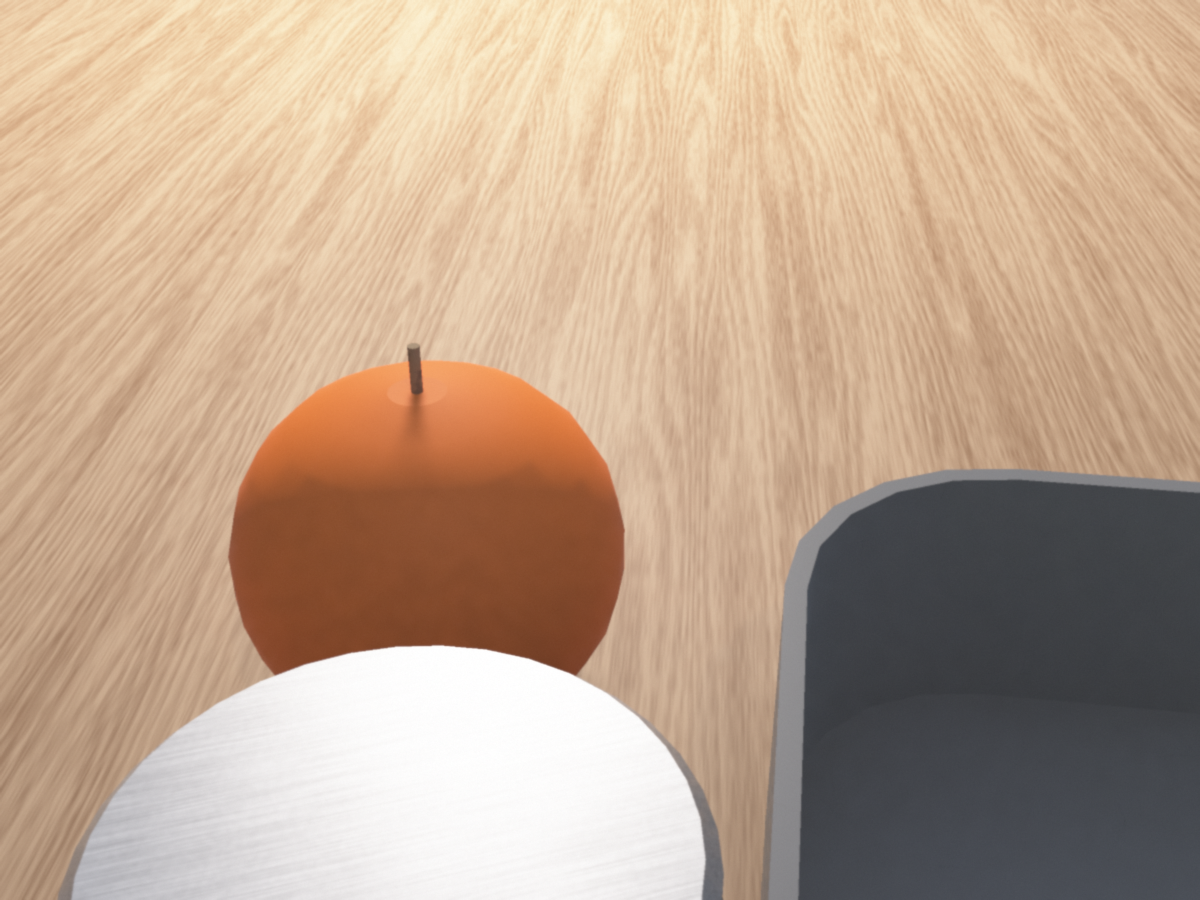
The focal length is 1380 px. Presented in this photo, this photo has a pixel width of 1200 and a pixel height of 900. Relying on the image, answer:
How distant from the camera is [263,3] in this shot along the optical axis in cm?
84.2

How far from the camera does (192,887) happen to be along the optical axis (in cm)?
13.9

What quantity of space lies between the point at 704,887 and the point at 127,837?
6.0 cm

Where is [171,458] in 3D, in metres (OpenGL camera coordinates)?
(-0.123, -0.002, -0.398)

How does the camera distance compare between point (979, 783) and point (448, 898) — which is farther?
point (979, 783)

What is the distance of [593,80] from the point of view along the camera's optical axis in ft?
2.314

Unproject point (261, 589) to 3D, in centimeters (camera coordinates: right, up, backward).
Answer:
(-6.5, -2.7, -26.6)

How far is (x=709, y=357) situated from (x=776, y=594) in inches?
4.94

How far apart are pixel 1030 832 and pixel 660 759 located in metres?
0.148

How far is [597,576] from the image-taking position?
27.5 cm

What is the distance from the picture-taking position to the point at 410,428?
0.265m

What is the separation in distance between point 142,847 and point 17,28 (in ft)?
2.516

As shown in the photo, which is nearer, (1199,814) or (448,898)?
(448,898)

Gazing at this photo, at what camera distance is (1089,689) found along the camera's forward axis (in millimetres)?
302

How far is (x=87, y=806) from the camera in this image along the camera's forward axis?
11.18 inches

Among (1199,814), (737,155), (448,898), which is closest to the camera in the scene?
(448,898)

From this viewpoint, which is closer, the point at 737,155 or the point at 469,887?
the point at 469,887

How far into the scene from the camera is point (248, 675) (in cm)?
31.8

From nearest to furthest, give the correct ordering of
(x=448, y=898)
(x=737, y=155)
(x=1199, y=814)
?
(x=448, y=898) → (x=1199, y=814) → (x=737, y=155)

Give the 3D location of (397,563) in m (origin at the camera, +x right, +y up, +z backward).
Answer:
(-0.037, -0.021, -0.254)

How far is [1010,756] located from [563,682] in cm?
15.9

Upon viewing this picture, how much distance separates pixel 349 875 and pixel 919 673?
0.620 feet

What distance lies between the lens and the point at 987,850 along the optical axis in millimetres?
269
